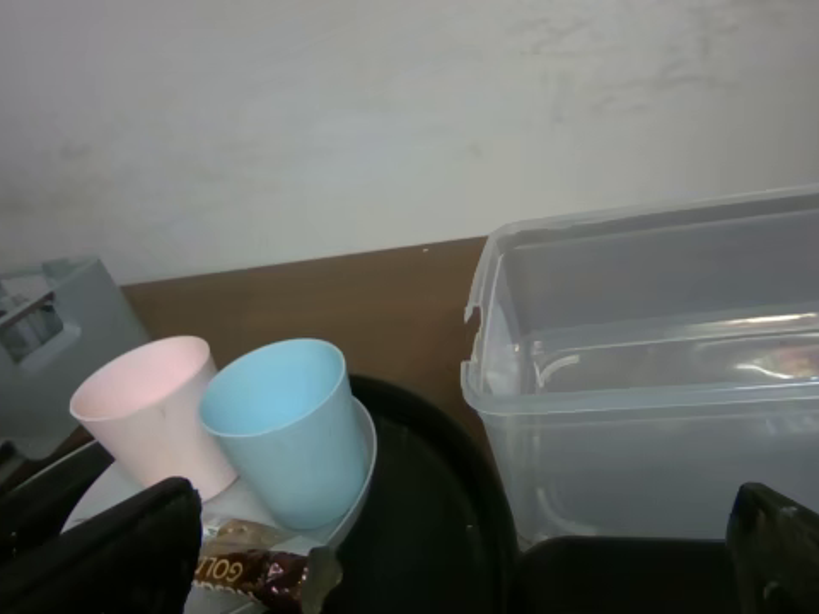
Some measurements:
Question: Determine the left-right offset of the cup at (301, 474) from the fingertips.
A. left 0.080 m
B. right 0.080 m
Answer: A.

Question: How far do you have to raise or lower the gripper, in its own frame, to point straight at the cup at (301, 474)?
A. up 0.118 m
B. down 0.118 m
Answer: B.

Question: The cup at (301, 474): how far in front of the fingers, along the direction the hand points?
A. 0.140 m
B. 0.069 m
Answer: A.

